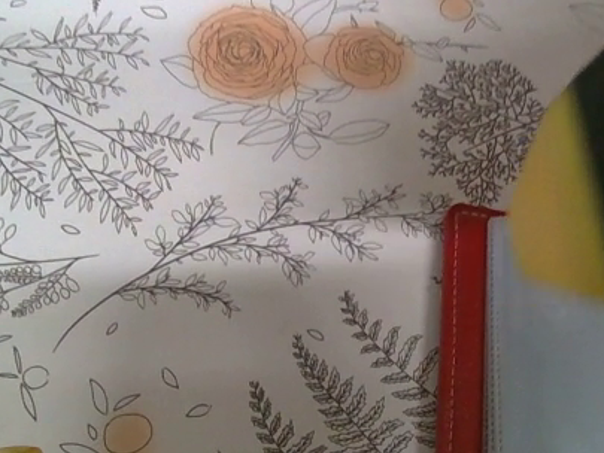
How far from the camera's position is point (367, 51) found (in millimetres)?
208

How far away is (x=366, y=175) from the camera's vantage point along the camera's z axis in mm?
190

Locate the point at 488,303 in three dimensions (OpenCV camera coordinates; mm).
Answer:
(55, 23, 169)

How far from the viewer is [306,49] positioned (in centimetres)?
20.7

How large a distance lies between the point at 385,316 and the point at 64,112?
122 mm

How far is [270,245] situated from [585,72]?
4.29 inches

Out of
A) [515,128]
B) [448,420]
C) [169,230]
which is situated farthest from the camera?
[515,128]

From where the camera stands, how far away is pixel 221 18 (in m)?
0.210

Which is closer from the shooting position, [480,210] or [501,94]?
[480,210]

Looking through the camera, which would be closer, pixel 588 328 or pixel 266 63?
pixel 588 328

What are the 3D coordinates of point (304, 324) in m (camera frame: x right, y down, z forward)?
(0.001, 0.029, 0.170)

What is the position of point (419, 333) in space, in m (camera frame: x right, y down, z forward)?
(0.035, 0.032, 0.171)

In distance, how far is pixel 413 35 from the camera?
0.212 m

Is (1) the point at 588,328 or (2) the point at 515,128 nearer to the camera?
(1) the point at 588,328

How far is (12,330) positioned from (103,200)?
0.046m

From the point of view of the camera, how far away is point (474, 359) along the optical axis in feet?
0.538

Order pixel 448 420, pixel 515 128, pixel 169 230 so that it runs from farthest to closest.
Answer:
pixel 515 128 → pixel 169 230 → pixel 448 420

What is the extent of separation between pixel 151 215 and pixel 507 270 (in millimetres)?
110

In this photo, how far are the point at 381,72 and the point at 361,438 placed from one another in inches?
4.84

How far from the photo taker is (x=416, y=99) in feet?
0.663

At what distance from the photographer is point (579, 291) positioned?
87 millimetres

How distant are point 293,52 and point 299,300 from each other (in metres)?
0.089

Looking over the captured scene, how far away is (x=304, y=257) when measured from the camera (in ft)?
0.584
